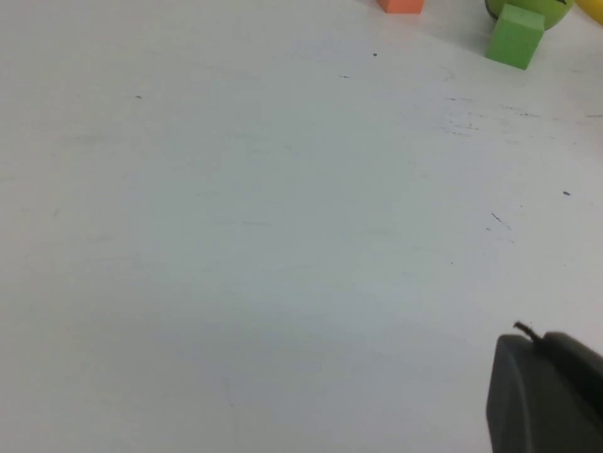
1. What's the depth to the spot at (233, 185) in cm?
30.3
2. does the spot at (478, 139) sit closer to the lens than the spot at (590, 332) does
no
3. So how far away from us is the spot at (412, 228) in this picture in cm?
30.3
